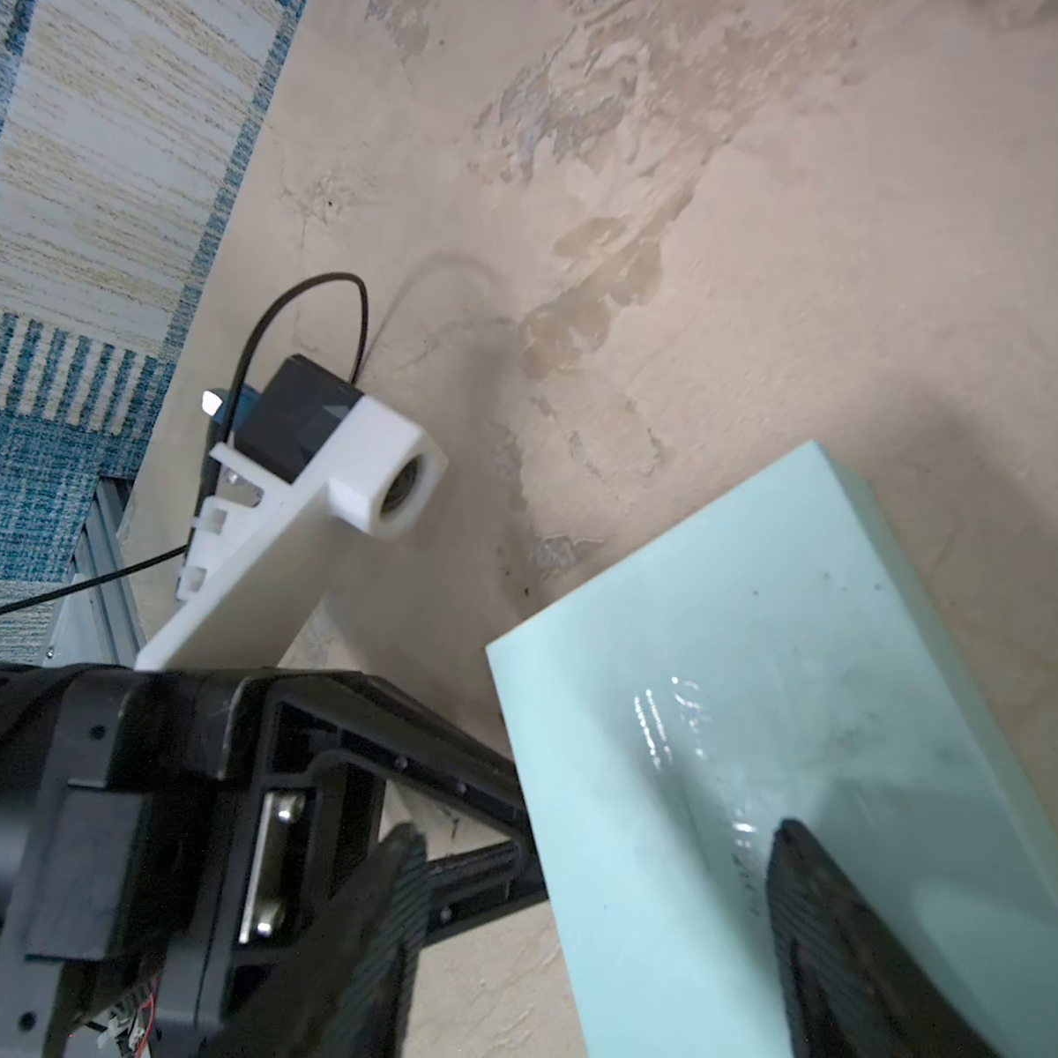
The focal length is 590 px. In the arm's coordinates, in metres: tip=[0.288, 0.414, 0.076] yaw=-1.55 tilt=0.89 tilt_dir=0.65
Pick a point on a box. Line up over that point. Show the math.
Box: at (720, 689)
Where the gripper would land: (676, 828)
Error right in the image ≈ 0.012 m
Error up in the image ≈ 0.025 m
Image right, in the arm's axes = (cos(yaw), sin(yaw)) = (cos(-1.55), sin(-1.55)) = (0.021, -1.000)
Image up, in the arm's axes = (-sin(yaw), cos(yaw)) = (1.000, 0.021)
Move = error right × image right + error up × image up = 0.012 × (0.021, -1.000) + 0.025 × (1.000, 0.021) = (0.025, -0.011) m
Target = tip + move = (0.288, 0.414) + (0.025, -0.011) = (0.313, 0.403) m
Distance to move = √(0.025² + (-0.011)²) = 0.027 m
Lined up before moving (within 0.02 m)? 0.027 ≥ 0.02, so no
